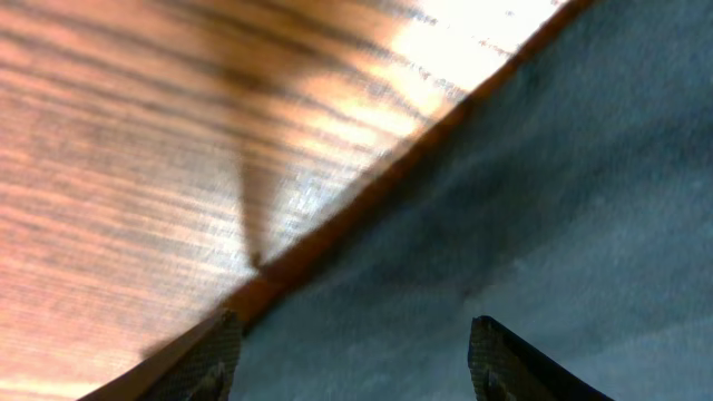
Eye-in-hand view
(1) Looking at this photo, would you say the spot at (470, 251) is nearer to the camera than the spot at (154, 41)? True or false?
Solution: false
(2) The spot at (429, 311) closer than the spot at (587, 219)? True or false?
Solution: false
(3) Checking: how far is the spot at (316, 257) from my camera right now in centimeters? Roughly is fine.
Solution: It's roughly 10cm from the lens.
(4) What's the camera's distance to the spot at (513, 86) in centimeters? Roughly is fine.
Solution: Its depth is about 7cm.
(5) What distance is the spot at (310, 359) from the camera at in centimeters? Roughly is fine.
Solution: About 13cm.
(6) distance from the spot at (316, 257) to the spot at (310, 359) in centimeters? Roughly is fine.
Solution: Around 5cm.
